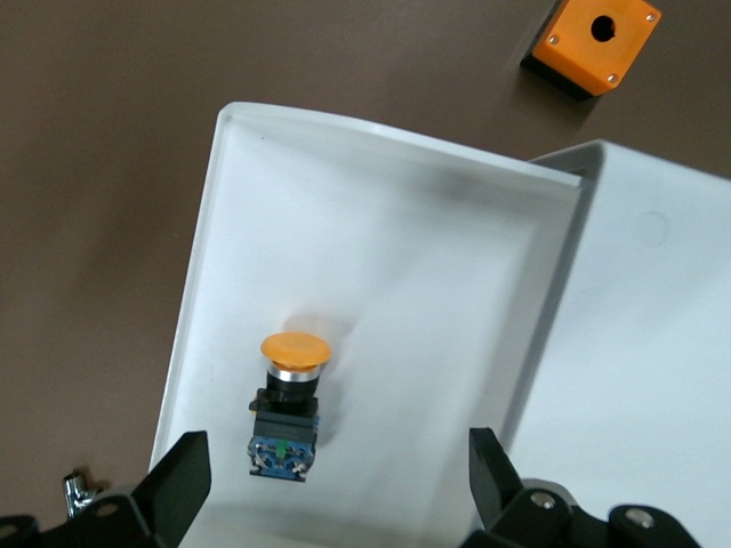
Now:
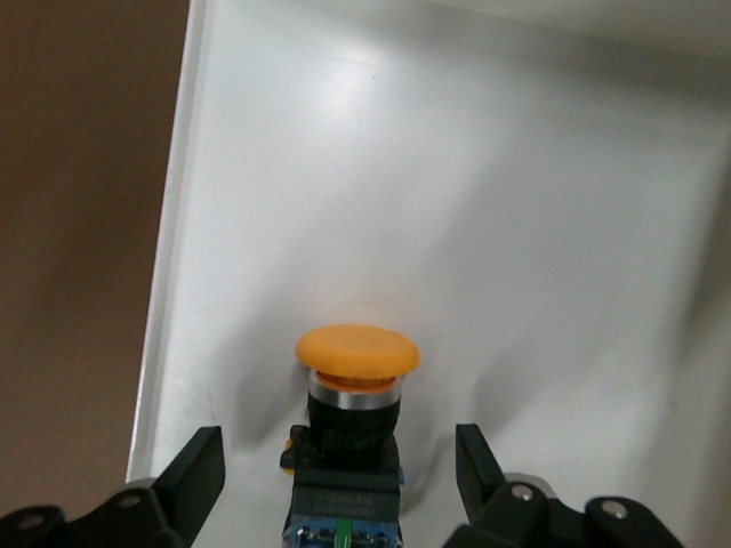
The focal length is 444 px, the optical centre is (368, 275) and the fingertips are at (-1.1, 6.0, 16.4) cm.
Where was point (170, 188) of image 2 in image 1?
[197, 236]
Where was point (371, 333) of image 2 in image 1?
[306, 338]
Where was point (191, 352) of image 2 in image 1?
[202, 341]
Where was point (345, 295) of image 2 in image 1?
[293, 313]
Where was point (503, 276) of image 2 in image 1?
[388, 309]
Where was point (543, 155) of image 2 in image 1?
[416, 239]
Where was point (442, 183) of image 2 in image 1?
[355, 252]
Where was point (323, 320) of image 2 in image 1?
[280, 328]
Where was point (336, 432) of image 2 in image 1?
[279, 392]
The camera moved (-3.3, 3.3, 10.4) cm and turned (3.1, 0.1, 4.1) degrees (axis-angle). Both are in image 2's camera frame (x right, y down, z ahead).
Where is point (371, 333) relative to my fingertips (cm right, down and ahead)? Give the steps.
Match in image 1: (306, 338)
Lens distortion: small
Without the rotation = (306, 338) rotated by (-3.1, -0.1, -4.1) degrees = (310, 367)
Shift in x = 310 - 371 = -61 px
Pixels from centre = 310 - 368 = -58 px
Depth = (focal length * move right - pixels from centre * move ahead) / shift = (444 * (-3.3) - (-58) * 10.4) / (-61) = (-1465.2 - (-603.2)) / (-61) = -862 / (-61) = 14.1 cm
Right of the camera = (x - centre x) * depth / focal length = (371 - 368) * 14.1 / 444 = 0.1 cm
Down from the camera = (y - centre y) * depth / focal length = (333 - 275) * 14.1 / 444 = 1.8 cm
From the fingertips = (right, down, depth) - fingertips = (0.1, 1.8, 14.1) - (-1.1, 6.0, 16.4) = (1.2, -4.2, -2.3) cm
If I closed now, would that point be between the fingertips? no
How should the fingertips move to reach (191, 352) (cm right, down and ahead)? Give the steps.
Match in image 1: (202, 341)
Lens distortion: small
Without the rotation = (202, 341) rotated by (-3.1, -0.1, -4.1) degrees = (205, 378)
Shift in y = 378 - 352 = 26 px
Pixels from centre = 378 - 275 = 103 px
Depth = (focal length * move down - pixels from centre * move ahead) / shift = (444 * 3.3 - 103 * 10.4) / 26 = (1465.2 - 1071.2) / 26 = 394 / 26 = 15.2 cm
Right of the camera = (x - centre x) * depth / focal length = (191 - 368) * 15.2 / 444 = -6.1 cm
Down from the camera = (y - centre y) * depth / focal length = (352 - 275) * 15.2 / 444 = 2.6 cm
From the fingertips = (right, down, depth) - fingertips = (-6.1, 2.6, 15.2) - (-1.1, 6.0, 16.4) = (-5.0, -3.4, -1.2) cm
If I closed now, would that point be between the fingertips? no
